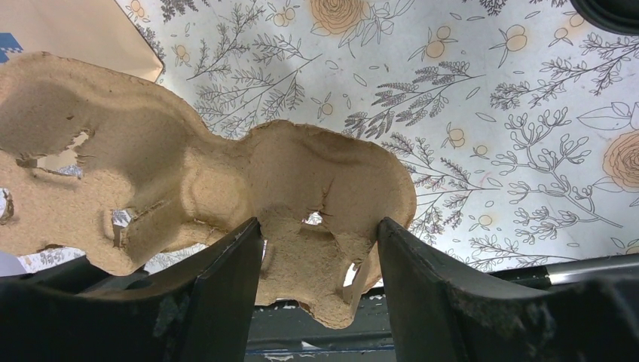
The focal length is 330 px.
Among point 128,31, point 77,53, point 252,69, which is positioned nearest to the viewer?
point 252,69

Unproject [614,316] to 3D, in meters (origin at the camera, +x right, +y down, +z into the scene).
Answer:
(0.030, 0.013, 0.033)

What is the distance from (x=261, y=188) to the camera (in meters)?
0.139

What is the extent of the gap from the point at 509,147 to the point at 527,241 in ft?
0.242

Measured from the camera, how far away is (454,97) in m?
0.223

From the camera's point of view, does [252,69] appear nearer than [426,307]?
No

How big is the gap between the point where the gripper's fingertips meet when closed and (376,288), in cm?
18.4

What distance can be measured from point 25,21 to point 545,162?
527 mm

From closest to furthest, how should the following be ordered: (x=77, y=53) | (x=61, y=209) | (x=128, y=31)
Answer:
(x=61, y=209) < (x=128, y=31) < (x=77, y=53)

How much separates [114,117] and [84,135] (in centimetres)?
1.4

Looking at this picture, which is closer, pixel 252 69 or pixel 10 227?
pixel 10 227

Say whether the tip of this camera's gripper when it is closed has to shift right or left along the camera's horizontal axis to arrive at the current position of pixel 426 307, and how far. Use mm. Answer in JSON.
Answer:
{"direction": "right", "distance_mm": 27}

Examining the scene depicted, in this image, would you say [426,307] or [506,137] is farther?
[506,137]

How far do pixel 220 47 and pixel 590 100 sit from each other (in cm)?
27.2

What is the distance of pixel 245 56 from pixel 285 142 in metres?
0.167

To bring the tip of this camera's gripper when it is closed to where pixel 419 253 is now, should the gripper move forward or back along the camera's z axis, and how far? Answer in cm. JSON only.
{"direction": "back", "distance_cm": 4.7}

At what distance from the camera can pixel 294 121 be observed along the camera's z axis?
0.277 metres

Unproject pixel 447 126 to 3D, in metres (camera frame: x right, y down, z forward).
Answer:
(0.089, -0.042, 0.232)

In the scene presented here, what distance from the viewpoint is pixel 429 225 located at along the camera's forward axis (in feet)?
0.866

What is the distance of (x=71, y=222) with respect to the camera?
0.134 meters

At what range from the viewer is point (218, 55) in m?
0.282

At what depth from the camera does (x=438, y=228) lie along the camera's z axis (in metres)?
0.262

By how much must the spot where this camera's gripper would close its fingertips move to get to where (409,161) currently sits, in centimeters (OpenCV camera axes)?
(6.8, -3.6, 10.2)

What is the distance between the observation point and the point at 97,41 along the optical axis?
330mm

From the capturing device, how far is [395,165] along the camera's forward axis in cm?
14.2

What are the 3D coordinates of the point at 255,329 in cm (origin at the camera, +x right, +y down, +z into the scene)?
(-8.2, 17.8, 39.8)

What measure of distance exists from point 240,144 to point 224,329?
0.281 feet
